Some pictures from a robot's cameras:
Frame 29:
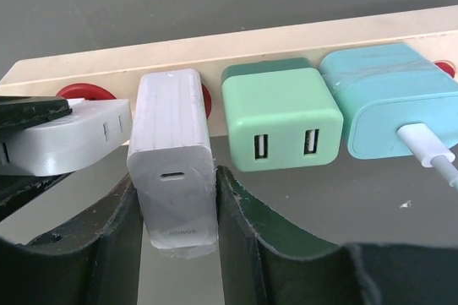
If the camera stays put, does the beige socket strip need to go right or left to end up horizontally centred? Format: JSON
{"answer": "left"}
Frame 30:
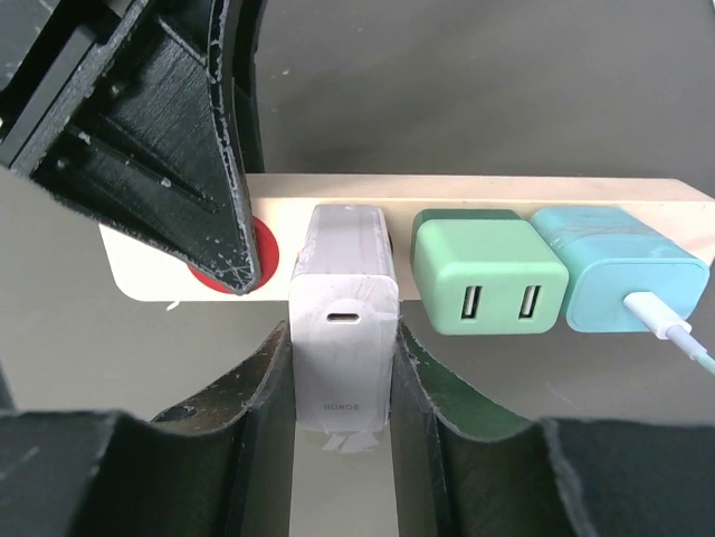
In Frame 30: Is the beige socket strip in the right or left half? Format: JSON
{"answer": "right"}
